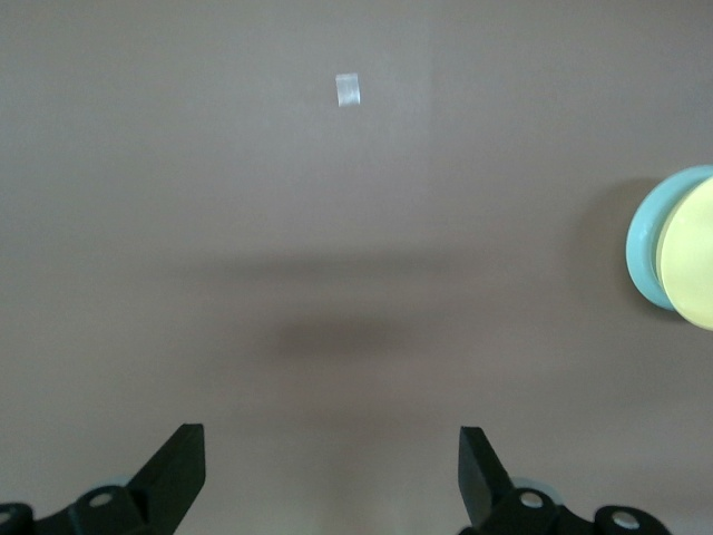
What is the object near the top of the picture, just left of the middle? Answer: A small pale, shiny rectangular piece
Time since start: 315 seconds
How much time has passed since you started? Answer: It has been 315 seconds since I started.
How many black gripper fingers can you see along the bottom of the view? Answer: Two
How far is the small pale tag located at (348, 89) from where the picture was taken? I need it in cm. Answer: Roughly 47.0 cm
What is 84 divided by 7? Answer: 12
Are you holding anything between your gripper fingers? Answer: No, there is nothing between my gripper fingers.
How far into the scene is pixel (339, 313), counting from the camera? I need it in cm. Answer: Roughly 53.0 cm
